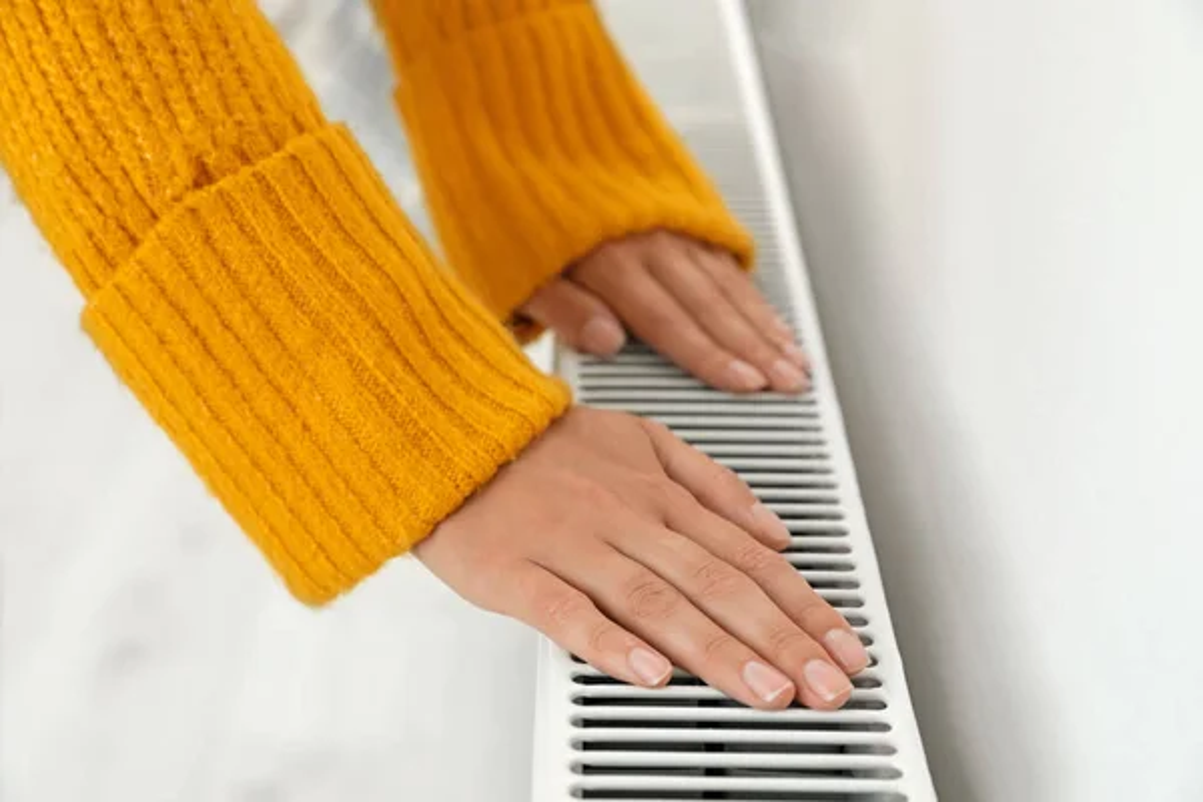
> The ribbed sweater cuff located at 317,363: how wide?
[A] 77 mm
[B] 46 mm
[C] 220 mm
[D] 130 mm
[D]
